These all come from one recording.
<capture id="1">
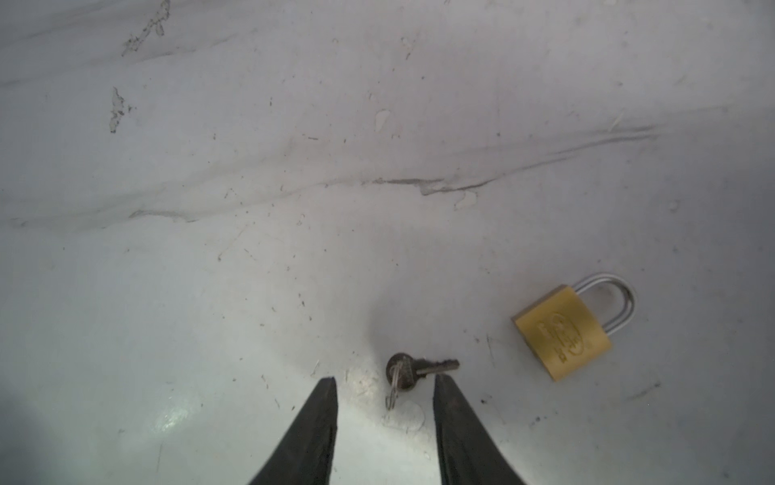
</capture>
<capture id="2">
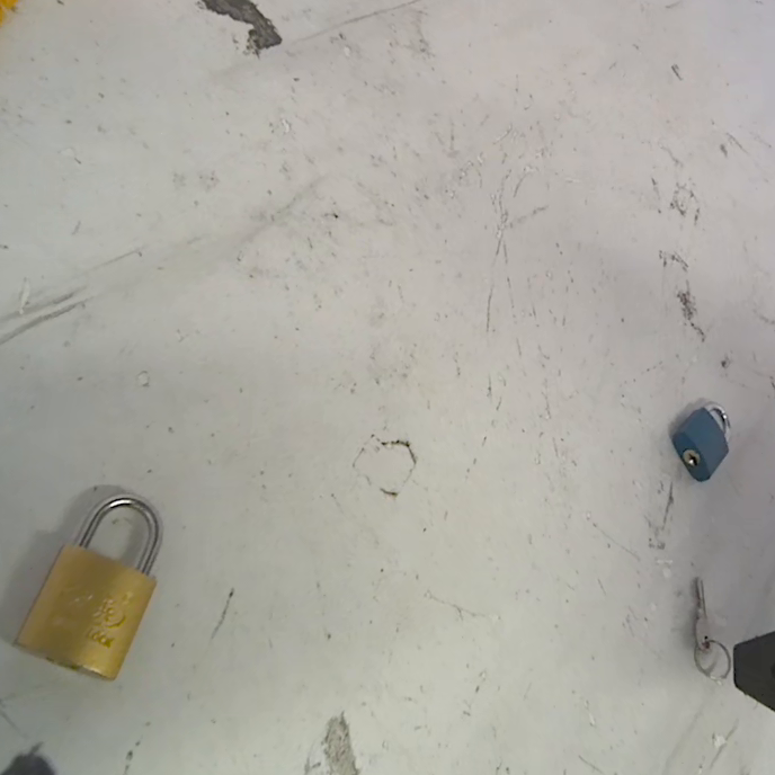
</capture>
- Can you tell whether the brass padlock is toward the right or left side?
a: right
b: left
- b
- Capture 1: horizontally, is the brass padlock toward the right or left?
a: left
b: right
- b
